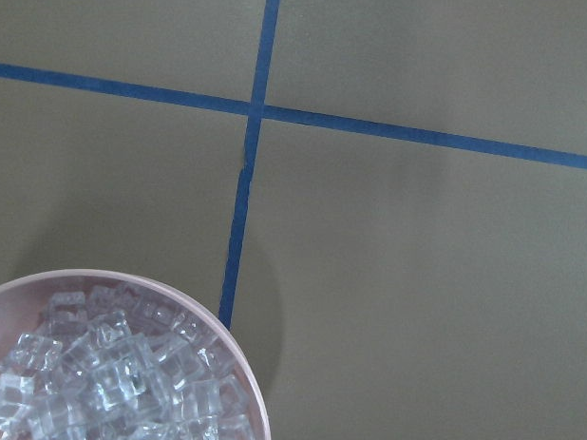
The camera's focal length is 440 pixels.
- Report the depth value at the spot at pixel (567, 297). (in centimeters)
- Maybe 33.9 cm.
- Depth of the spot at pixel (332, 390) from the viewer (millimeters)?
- I'd say 334 mm.
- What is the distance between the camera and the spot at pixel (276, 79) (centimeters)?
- Its depth is about 32.7 cm.
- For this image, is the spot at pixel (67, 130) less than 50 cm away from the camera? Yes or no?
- yes
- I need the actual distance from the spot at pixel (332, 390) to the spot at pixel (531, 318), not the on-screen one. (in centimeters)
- I'd say 16.3 cm.
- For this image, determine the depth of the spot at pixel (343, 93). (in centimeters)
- I'd say 32.9 cm.
